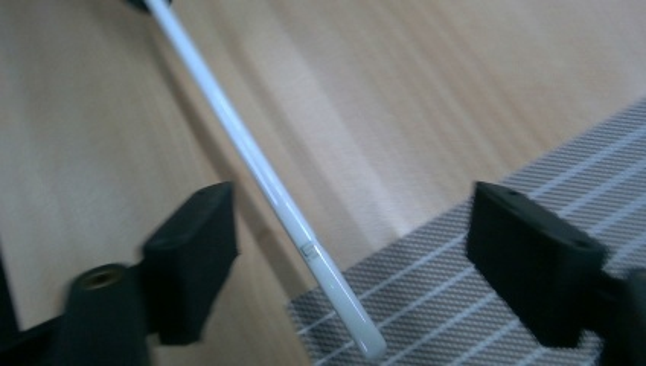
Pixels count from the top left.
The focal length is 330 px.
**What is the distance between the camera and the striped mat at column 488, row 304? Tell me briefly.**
That's 0.133 meters.

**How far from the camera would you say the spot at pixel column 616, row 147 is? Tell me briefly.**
About 0.155 meters from the camera.

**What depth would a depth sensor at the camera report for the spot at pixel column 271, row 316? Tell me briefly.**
It's roughly 0.131 meters from the lens.

